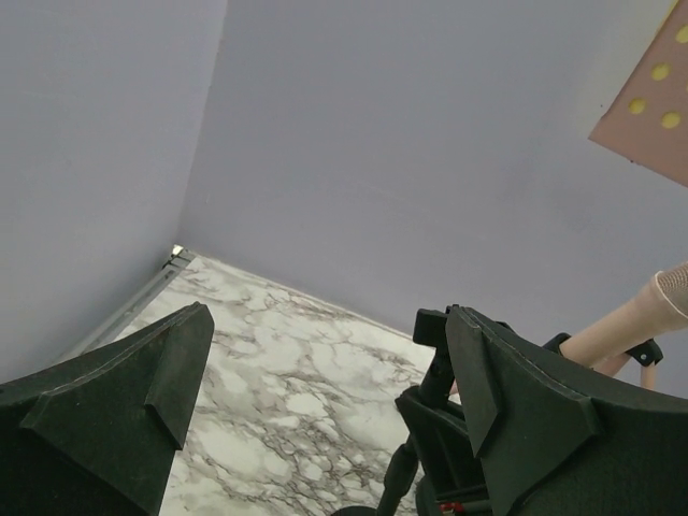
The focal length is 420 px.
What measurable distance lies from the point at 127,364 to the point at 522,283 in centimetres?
76.0

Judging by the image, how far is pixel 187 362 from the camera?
0.129m

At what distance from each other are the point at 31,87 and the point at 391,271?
579mm

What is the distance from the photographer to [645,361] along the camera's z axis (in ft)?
1.632

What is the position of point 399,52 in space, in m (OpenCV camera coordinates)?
(0.077, -0.315, 0.624)

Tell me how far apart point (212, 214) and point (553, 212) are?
59.4cm

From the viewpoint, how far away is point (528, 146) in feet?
2.167

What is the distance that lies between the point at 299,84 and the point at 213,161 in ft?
0.656

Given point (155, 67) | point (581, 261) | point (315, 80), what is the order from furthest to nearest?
1. point (581, 261)
2. point (315, 80)
3. point (155, 67)

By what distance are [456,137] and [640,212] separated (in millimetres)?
329

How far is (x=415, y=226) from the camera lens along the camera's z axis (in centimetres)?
73.6

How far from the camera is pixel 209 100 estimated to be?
26.80 inches

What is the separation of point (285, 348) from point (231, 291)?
0.149 meters

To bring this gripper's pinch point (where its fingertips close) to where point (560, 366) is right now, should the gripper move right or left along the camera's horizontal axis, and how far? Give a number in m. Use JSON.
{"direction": "right", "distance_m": 0.053}

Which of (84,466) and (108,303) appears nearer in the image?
(84,466)

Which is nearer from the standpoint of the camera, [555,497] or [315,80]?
[555,497]

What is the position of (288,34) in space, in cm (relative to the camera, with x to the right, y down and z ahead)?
(-8.8, -34.3, 62.8)

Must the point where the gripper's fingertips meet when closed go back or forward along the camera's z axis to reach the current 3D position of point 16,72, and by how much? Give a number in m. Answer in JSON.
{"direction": "forward", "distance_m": 0.162}

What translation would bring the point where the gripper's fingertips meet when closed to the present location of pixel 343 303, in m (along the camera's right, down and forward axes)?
(-0.001, 0.059, 0.670)

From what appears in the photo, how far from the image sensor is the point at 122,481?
3.61 inches

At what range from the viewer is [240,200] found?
2.462 feet

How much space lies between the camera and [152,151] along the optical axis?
56.3 centimetres

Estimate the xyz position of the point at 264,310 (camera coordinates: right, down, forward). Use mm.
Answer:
(-140, 79, 713)

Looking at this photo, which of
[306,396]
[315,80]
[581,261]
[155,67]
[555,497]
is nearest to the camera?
[555,497]

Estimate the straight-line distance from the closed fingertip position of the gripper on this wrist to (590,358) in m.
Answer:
0.349

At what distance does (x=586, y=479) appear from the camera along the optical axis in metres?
0.067

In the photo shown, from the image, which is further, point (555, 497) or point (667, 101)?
point (667, 101)
